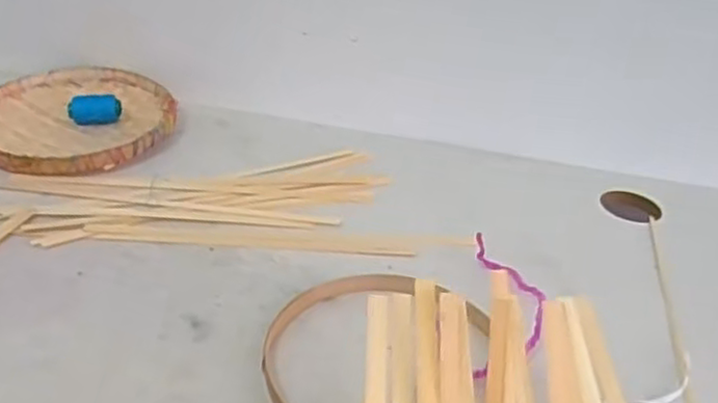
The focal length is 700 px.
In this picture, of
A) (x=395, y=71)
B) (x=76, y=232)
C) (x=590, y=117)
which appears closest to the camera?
(x=76, y=232)

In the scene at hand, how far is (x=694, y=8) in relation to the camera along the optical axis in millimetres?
1691

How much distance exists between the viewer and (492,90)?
122.1cm

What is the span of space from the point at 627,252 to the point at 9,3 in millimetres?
798

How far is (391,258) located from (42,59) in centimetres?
58.5

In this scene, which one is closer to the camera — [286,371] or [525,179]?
[286,371]

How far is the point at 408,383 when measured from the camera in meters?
0.37

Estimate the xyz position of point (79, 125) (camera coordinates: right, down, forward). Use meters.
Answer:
(-0.307, -0.084, 0.751)

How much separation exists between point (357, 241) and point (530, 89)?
771mm

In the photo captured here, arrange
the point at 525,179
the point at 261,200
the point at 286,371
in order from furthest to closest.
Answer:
the point at 525,179 > the point at 261,200 > the point at 286,371

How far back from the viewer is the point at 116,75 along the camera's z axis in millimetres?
822

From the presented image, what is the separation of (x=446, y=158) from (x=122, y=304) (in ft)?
1.34

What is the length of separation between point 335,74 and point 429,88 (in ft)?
0.57

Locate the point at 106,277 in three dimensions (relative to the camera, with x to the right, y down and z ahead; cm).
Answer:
(-19.9, 6.0, 54.2)

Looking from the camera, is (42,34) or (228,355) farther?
(42,34)

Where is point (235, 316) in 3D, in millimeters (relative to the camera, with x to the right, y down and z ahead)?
(-94, 87, 528)

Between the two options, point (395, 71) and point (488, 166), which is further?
point (395, 71)

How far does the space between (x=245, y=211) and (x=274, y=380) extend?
0.685 ft

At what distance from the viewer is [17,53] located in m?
0.89

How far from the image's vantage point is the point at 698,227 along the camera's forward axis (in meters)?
0.69

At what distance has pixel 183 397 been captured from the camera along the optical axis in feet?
1.50

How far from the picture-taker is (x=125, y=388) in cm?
45.3

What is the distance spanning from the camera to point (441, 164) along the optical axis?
77.1 cm
